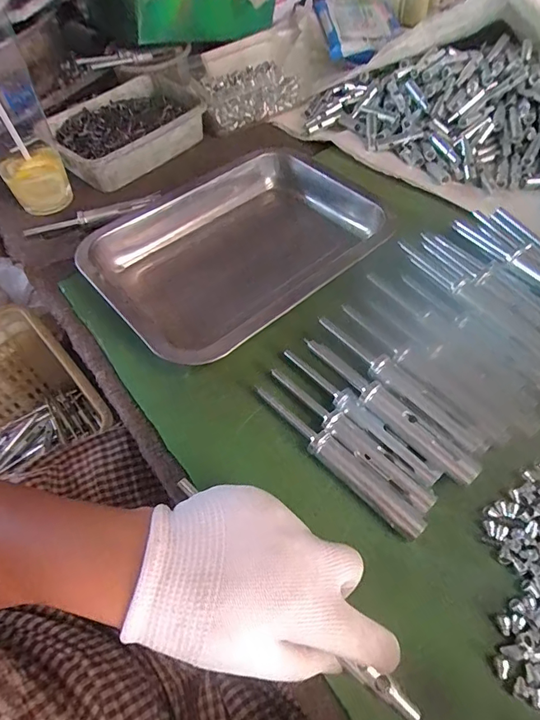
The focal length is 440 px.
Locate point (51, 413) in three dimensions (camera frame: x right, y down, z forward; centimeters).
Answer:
(-48.4, 11.9, 97.9)

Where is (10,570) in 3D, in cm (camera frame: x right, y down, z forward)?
(-13.1, 10.6, 22.3)

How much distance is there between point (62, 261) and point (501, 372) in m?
0.413

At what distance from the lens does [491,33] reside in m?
0.539

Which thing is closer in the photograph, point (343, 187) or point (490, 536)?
point (490, 536)

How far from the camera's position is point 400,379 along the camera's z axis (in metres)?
0.316

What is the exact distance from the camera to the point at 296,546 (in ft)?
0.715

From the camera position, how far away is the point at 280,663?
214 mm

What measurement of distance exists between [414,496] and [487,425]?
71mm

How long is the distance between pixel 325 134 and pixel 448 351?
35.7 centimetres

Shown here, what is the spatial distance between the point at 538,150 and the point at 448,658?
50.0cm

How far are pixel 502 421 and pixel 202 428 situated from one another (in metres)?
0.209

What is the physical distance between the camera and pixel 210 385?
34.2 cm

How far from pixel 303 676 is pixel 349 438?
0.461ft

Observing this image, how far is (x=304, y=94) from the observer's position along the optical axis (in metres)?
0.591

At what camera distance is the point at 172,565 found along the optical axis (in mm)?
205

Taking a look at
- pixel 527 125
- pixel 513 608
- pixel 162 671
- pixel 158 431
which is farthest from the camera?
pixel 527 125

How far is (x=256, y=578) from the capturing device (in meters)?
0.202

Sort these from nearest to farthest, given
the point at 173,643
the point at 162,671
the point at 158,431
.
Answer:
the point at 173,643 < the point at 158,431 < the point at 162,671

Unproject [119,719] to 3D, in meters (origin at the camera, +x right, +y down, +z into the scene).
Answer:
(-0.103, 0.246, 0.302)

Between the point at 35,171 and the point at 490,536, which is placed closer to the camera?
the point at 490,536

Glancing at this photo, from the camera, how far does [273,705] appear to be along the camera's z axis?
0.343 meters

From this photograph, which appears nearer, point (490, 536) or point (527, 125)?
point (490, 536)
